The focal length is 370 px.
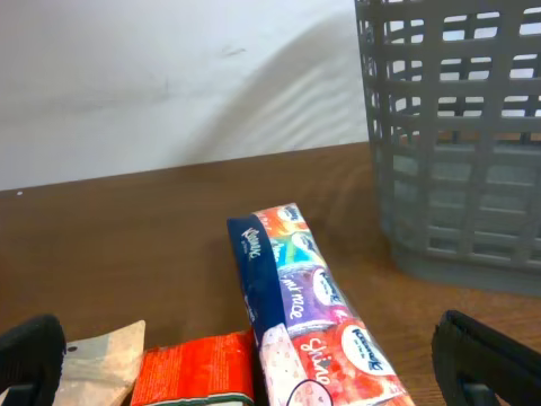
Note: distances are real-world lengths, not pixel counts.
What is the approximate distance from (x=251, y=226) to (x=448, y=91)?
191mm

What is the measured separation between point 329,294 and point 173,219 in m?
0.290

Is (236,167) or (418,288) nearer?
(418,288)

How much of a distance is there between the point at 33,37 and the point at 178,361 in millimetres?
530

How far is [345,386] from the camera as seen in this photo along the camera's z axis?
7.68 inches

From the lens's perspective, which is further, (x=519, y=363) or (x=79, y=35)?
(x=79, y=35)

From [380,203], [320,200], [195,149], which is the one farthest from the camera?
[195,149]

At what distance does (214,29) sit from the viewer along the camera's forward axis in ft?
1.726

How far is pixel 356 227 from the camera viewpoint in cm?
41.6

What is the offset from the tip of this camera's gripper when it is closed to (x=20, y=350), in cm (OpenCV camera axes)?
(-4.7, -0.4, -2.3)

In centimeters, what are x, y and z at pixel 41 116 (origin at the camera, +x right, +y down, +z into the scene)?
(-37.5, -14.1, 58.4)

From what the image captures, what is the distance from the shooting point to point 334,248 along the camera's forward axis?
0.389 metres

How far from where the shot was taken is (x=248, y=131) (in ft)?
1.993

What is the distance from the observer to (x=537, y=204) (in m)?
0.241

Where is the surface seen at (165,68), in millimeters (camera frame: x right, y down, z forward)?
(-160, -205, 552)

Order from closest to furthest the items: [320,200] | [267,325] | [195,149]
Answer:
1. [267,325]
2. [320,200]
3. [195,149]

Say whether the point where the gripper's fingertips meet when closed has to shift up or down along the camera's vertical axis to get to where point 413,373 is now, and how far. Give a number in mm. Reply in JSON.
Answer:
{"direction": "down", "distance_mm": 86}

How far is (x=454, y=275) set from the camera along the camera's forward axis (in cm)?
31.2

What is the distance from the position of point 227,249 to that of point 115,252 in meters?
0.141

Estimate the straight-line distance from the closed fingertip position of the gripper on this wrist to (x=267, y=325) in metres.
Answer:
0.151

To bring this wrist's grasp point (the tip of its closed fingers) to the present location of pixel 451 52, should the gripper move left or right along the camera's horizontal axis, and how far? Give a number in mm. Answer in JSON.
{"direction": "right", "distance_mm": 105}

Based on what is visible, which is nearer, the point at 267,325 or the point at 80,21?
the point at 267,325

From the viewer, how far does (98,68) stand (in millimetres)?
549

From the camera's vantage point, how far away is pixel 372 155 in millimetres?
306

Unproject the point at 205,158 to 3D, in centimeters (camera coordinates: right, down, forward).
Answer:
(-11.2, -7.7, 63.0)

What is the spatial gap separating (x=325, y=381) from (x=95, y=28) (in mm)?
553
